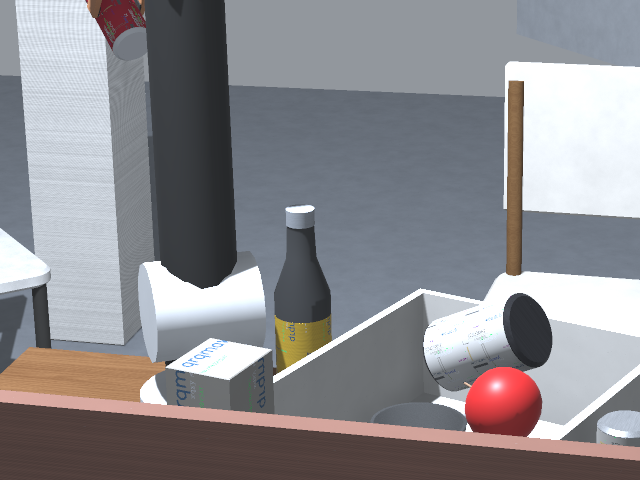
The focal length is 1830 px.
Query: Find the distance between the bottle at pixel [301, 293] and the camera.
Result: 190cm.
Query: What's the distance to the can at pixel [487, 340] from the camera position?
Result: 174cm.
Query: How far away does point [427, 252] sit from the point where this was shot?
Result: 482cm.
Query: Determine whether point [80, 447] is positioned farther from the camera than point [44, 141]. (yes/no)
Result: No.
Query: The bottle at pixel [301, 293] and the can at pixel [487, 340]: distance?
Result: 24cm.
